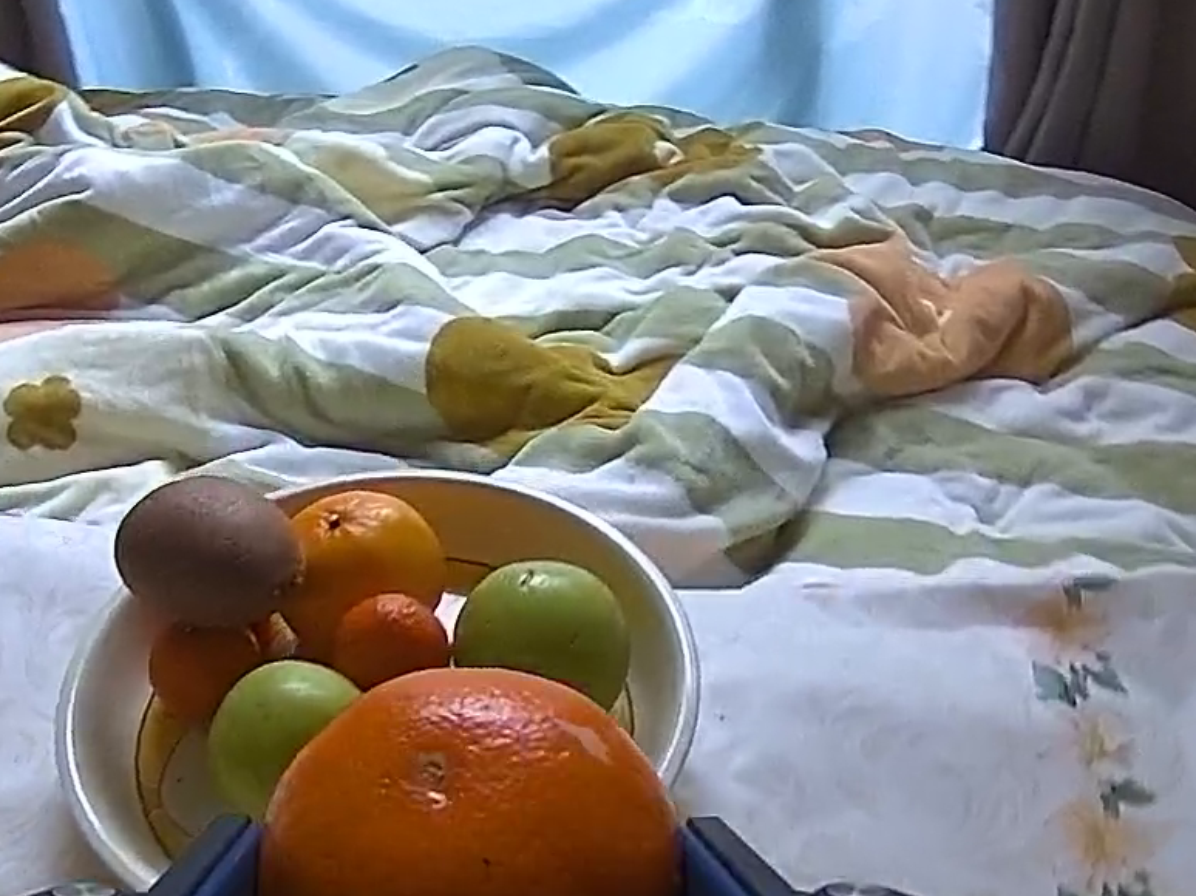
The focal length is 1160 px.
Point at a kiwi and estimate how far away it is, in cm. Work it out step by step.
Location: (209, 553)
Edge pixels: (157, 614), (255, 494)
Span in the image = √((255 - 157)² + (614 - 494)²) = 155 px
True span ≈ 4.7 cm
Depth = focal length · true span / span in the image = 1160 · 4.7 / 155 = 35.2 cm
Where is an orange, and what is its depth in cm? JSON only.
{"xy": [465, 873], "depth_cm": 11.3}
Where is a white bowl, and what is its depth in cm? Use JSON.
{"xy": [132, 770], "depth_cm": 34.7}
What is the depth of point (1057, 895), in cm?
29.4
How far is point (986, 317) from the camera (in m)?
0.818
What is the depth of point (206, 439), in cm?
80.4
